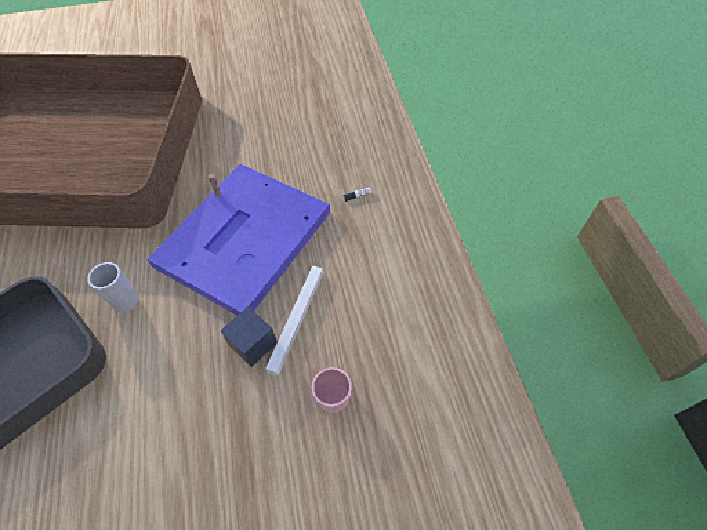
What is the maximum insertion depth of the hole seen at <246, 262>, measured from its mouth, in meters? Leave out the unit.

0.003

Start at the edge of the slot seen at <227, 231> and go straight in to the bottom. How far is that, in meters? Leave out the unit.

0.009

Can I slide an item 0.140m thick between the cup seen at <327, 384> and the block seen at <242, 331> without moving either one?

No.

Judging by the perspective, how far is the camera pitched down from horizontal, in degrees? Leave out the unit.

57

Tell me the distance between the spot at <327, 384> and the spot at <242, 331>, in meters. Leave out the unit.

0.121

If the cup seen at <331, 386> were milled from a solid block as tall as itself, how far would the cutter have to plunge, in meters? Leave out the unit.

0.034

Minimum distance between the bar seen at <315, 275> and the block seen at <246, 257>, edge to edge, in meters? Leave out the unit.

0.035

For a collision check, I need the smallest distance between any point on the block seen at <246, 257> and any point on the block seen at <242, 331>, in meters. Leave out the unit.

0.009

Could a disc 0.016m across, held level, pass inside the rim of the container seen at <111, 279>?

Yes.

